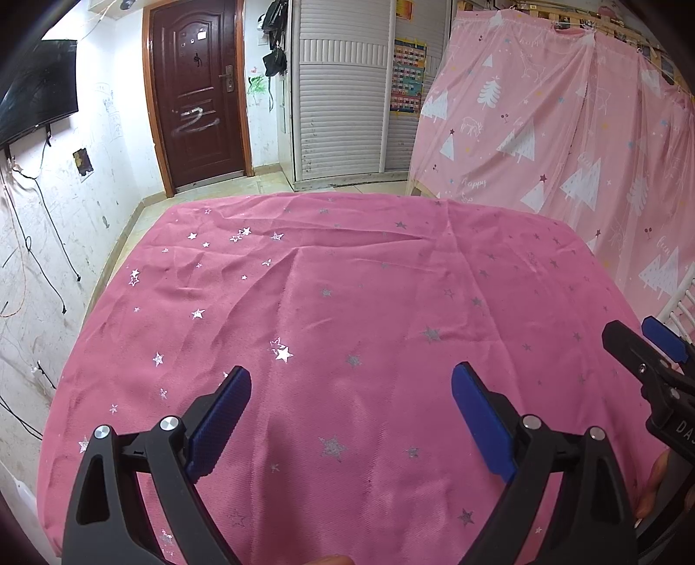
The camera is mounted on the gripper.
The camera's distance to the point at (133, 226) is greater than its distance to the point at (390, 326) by 1.53 m.
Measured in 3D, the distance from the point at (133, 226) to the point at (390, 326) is 2.52 m.
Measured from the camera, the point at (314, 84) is 1.42 m away.
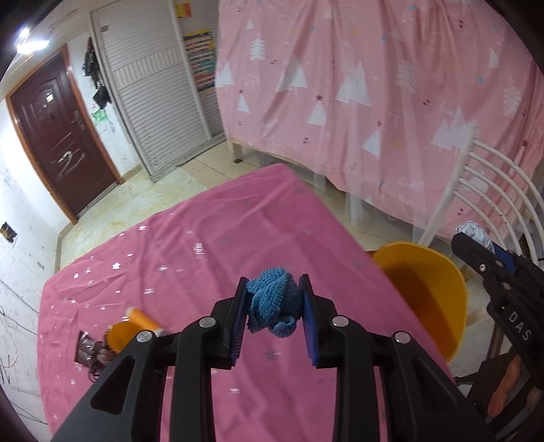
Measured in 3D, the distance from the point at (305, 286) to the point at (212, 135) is 2.35 m.
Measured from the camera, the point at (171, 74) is 1.35 m away.
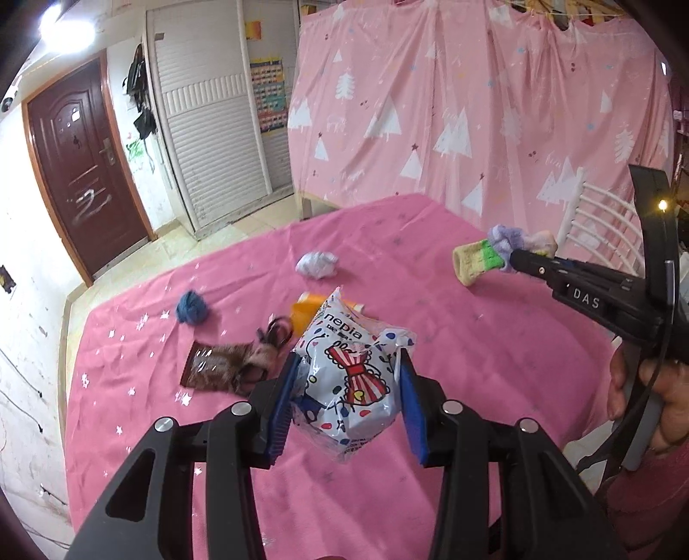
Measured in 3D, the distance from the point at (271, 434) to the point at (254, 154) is 2.29 m.
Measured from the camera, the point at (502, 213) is 0.93 m away.
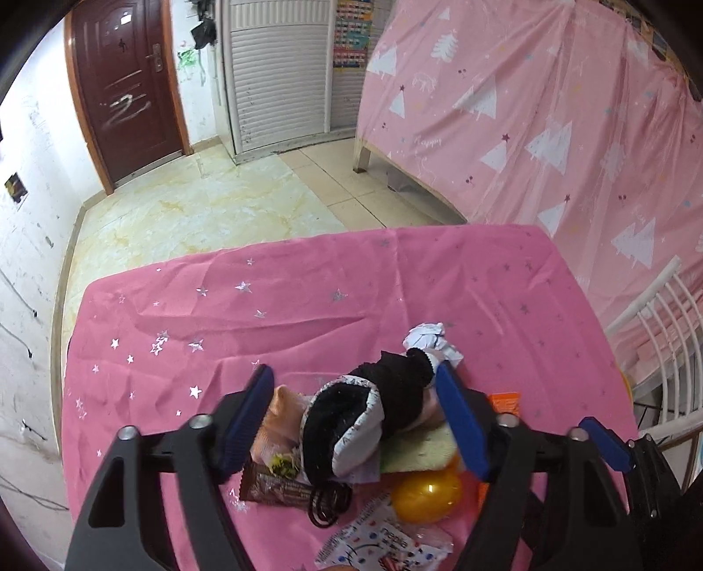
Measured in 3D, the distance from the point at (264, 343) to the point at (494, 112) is 1.21 m.
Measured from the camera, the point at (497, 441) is 0.07 m away.
